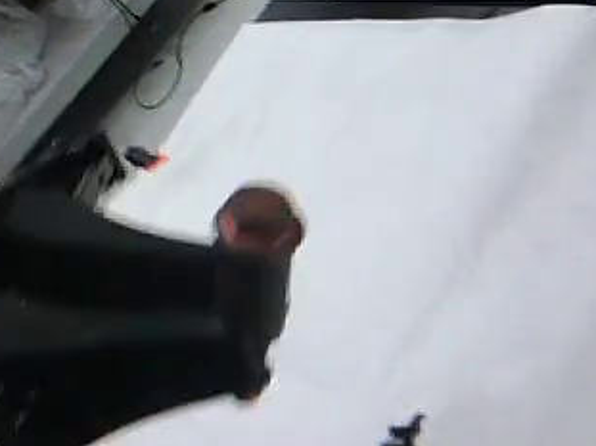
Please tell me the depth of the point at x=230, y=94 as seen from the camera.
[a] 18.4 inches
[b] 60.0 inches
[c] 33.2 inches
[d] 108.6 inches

c

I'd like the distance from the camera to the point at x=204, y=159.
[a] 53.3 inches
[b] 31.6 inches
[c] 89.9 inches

b

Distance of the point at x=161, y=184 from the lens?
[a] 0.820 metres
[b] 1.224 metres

a

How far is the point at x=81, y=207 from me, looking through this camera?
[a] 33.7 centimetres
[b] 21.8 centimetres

b

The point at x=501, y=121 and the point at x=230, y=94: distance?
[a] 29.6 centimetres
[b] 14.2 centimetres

a

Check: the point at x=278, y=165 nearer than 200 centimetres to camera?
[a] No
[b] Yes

b

